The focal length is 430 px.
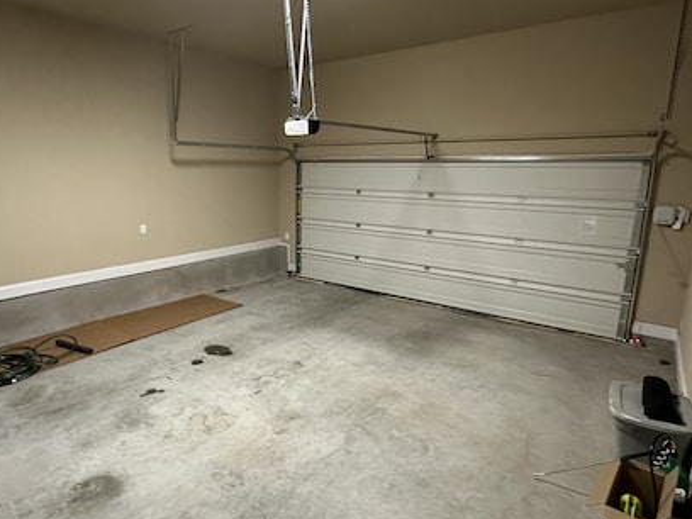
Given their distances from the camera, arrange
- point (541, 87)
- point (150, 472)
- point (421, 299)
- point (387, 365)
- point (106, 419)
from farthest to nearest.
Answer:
point (421, 299) → point (541, 87) → point (387, 365) → point (106, 419) → point (150, 472)

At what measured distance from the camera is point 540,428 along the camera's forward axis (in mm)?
2870

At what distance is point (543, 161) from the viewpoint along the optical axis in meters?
4.67

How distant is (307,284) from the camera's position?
635 centimetres

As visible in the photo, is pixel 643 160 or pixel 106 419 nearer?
pixel 106 419

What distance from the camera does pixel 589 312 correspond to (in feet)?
15.2

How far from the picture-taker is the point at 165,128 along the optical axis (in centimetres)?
493

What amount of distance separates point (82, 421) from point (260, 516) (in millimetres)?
1454

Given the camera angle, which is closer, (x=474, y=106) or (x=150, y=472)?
(x=150, y=472)

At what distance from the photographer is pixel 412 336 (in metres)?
4.41

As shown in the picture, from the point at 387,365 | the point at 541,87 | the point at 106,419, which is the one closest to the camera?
the point at 106,419

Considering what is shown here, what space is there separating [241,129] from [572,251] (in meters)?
4.37

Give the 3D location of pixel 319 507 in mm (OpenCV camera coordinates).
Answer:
(-139, 1192, 2079)

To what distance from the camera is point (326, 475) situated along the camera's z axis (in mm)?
2302

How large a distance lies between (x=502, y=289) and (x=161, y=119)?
4.43 metres

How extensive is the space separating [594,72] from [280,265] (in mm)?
4626

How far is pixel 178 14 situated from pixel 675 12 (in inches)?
173

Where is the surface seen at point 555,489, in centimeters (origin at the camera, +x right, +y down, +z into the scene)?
(106, 118, 232)

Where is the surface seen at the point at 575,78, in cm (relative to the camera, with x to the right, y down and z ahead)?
(221, -177, 438)

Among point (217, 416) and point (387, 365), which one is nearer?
point (217, 416)

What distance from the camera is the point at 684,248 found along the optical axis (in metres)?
4.13

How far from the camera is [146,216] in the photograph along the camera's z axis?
4881 millimetres

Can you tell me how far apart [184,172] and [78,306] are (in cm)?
200
